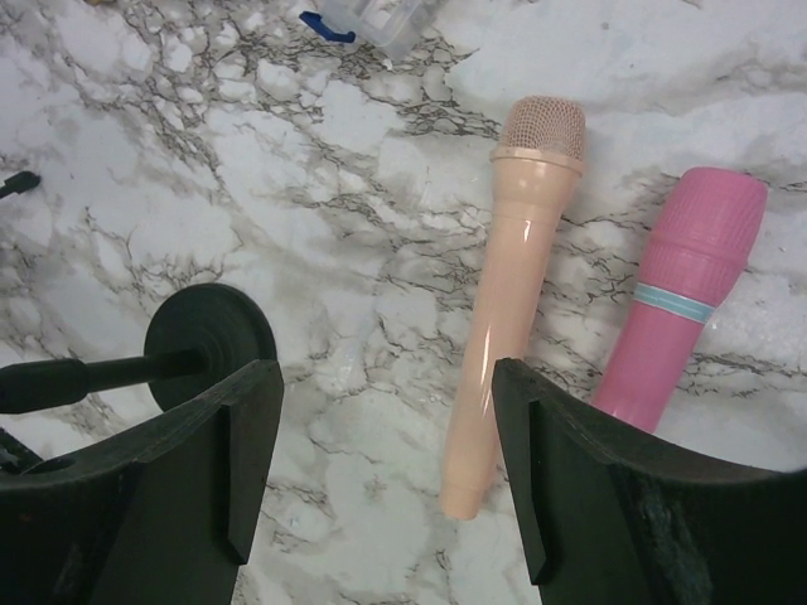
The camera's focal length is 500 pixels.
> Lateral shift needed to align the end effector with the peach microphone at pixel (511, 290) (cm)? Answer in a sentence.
Centering the tool tip on the peach microphone at pixel (511, 290) calls for a sideways translation of 6.0 centimeters to the right.
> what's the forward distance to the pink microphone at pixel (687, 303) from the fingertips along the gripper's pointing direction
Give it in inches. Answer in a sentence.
The fingertips would draw level with the pink microphone at pixel (687, 303) after a forward move of 2.6 inches.
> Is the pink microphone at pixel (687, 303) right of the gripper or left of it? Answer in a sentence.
To reach the pink microphone at pixel (687, 303), the hand has to go right.
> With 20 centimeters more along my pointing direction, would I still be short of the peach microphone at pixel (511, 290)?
no
